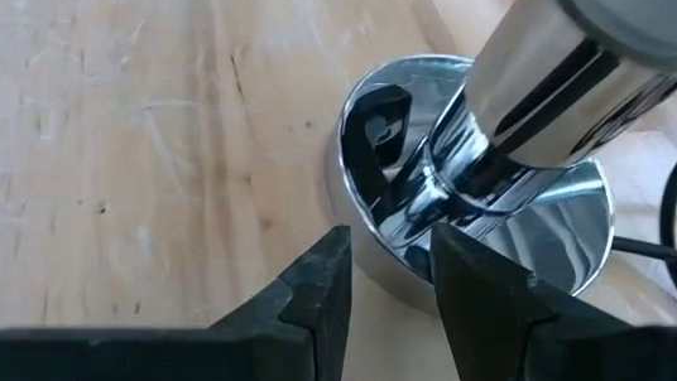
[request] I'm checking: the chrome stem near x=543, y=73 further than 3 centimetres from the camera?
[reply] Yes
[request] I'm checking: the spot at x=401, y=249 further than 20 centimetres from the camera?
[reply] No
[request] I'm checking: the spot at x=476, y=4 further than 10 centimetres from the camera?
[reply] Yes
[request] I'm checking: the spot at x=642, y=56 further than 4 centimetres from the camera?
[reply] Yes
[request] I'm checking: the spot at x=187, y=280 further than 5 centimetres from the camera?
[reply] Yes
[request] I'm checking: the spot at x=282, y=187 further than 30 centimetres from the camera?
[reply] No
